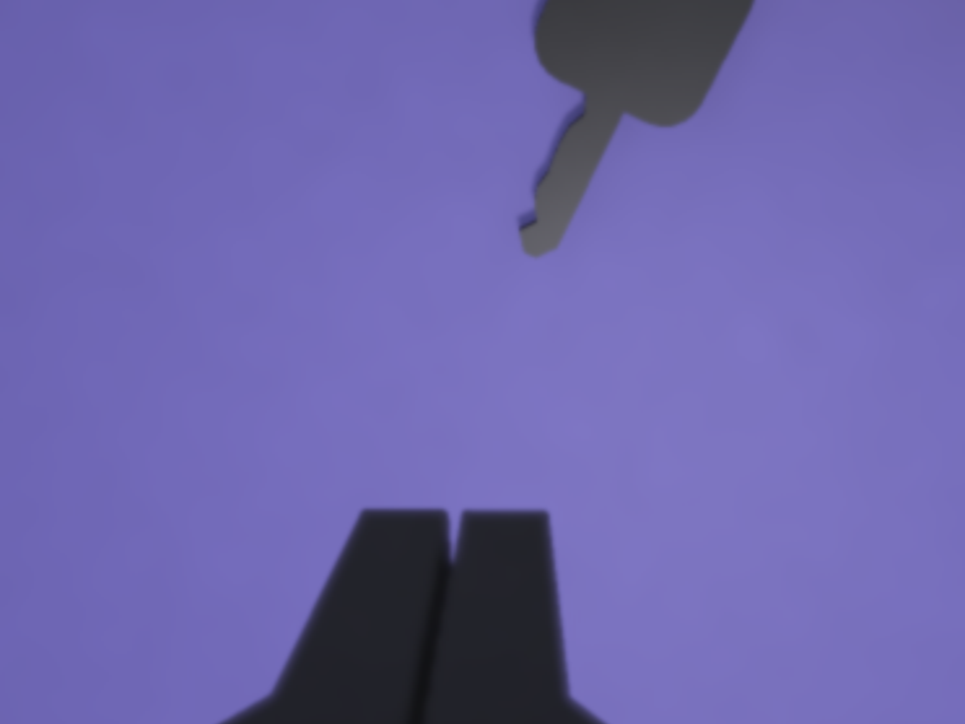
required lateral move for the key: Right
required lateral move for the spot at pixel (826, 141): Right
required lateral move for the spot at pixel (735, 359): Right
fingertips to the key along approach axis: 8.1cm
